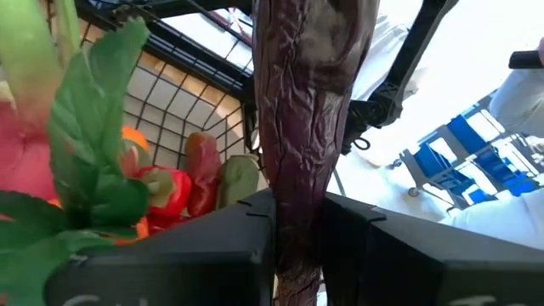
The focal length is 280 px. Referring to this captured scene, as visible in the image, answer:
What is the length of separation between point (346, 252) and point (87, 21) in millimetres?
416

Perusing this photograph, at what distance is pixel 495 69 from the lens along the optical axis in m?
2.188

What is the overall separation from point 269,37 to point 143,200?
64 mm

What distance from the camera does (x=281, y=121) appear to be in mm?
84

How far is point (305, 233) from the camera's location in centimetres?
9.5

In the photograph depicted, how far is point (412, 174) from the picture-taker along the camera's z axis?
109.91 inches

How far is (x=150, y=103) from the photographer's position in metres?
0.337

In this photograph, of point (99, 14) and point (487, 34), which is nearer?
point (99, 14)

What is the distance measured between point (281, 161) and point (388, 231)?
0.133 ft

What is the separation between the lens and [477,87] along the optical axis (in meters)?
2.291

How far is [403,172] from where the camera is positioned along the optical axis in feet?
10.231

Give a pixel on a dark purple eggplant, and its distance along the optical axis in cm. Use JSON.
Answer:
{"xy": [306, 127], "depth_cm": 8.4}

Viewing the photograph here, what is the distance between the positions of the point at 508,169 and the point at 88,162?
322.1 centimetres

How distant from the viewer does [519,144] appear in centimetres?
237.2

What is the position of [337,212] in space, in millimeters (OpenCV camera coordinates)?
(19, 17, 81)

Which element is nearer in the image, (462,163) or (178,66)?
(178,66)

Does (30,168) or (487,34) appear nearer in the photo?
(30,168)

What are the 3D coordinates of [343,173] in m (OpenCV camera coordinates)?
(0.545, 0.144, 2.162)
